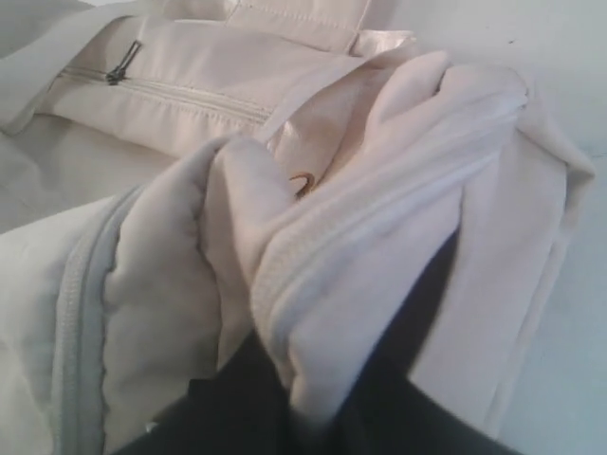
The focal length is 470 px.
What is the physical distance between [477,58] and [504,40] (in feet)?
0.06

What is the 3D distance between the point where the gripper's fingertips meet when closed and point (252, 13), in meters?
0.27

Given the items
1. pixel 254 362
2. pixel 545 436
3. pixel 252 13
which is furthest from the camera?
pixel 252 13

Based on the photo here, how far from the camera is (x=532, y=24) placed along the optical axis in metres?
0.30

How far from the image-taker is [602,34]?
10.98 inches

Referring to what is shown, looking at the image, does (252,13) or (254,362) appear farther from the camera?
(252,13)

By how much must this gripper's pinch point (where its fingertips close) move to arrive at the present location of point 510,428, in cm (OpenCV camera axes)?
(10.5, 8.0, 12.2)

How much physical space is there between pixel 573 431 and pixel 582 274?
0.258 ft

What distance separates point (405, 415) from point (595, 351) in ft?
0.72

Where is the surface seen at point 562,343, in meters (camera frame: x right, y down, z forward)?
(0.135, 0.071, 0.245)

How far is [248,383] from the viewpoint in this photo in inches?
3.09

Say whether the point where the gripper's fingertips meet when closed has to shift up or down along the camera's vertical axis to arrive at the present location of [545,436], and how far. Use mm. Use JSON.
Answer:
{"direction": "down", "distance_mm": 81}

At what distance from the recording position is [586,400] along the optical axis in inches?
9.22

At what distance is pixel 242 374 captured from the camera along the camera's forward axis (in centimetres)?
8.1

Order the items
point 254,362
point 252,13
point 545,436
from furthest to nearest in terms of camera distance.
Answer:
1. point 252,13
2. point 545,436
3. point 254,362

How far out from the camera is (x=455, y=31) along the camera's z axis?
1.032 feet

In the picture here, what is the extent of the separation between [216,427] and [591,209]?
10.10 inches

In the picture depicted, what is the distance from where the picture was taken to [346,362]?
85mm

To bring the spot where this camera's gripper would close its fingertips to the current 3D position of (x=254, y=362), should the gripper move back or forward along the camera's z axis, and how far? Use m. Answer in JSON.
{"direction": "back", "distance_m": 0.035}

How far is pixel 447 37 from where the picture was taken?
1.035 ft

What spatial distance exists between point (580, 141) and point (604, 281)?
7.9 centimetres

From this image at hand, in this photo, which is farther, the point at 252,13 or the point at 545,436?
the point at 252,13

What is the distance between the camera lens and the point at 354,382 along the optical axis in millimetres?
78

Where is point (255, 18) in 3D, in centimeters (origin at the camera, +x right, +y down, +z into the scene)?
(-3.3, -13.3, 33.0)

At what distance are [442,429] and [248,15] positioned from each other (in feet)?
1.05

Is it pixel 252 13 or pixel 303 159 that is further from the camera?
pixel 252 13

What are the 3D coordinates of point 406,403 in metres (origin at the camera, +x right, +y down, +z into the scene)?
(0.016, 0.030, 0.072)
